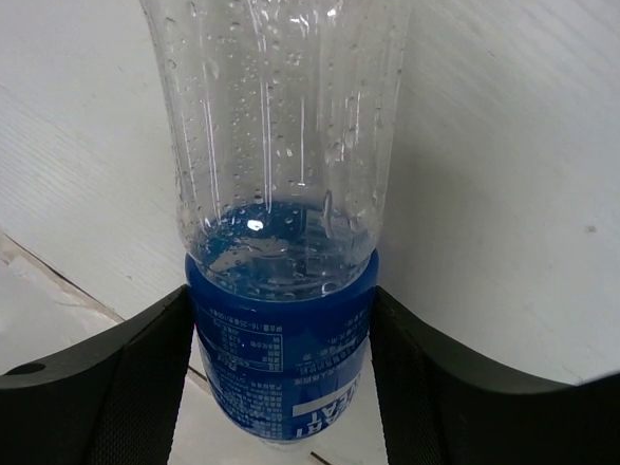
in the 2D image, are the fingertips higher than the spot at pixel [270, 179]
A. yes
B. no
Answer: B
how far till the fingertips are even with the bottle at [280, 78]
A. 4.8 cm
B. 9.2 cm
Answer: A
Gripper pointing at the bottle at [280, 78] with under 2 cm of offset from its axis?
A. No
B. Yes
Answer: A
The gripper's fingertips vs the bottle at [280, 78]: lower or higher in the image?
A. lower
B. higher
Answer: A
